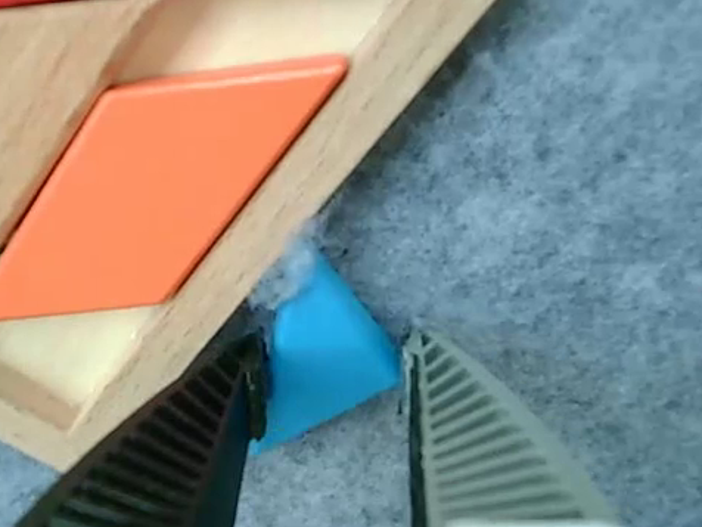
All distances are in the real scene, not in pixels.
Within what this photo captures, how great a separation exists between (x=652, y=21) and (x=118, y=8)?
0.077m

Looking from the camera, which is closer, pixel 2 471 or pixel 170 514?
pixel 170 514

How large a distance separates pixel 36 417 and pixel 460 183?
87 millimetres

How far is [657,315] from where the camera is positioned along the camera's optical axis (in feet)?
0.408

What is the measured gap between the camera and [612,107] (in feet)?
0.351

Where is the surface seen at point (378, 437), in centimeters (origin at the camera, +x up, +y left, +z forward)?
(-3.5, -0.5, 13.5)

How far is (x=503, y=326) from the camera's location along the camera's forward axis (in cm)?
12.4

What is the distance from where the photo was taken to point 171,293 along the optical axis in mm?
109

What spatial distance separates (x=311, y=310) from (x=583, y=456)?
0.066 metres

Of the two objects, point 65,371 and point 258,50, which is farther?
point 65,371

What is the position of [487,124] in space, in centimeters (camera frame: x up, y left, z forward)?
(2.2, -2.2, 10.7)

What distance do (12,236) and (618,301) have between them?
0.105 metres

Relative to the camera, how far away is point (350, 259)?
0.384 ft

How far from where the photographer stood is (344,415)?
0.434ft

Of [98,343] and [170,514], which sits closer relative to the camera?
[170,514]

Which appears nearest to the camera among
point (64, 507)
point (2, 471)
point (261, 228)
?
point (64, 507)

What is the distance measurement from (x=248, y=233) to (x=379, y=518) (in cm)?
7.5

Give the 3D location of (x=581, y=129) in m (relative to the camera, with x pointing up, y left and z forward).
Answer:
(0.021, -0.036, 0.108)

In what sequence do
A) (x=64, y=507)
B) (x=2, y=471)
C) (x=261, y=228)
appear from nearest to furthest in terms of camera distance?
(x=64, y=507) < (x=261, y=228) < (x=2, y=471)

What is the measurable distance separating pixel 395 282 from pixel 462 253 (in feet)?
0.041

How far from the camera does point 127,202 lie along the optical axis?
0.330 ft

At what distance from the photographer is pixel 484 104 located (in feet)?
0.347

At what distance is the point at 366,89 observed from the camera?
9.6cm
